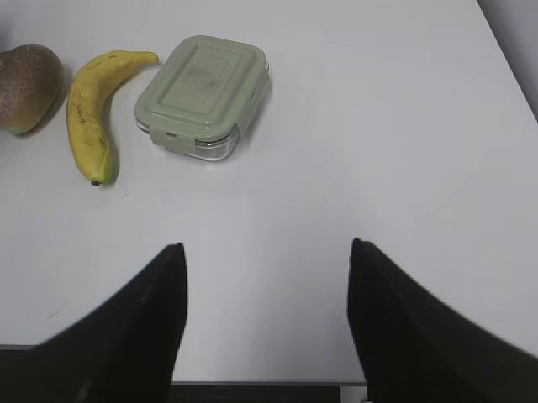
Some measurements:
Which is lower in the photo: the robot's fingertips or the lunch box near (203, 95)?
The robot's fingertips.
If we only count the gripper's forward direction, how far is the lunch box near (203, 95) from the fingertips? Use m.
0.303 m.
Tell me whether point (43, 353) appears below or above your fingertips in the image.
Below.
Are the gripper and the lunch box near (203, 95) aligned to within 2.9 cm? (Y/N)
N.
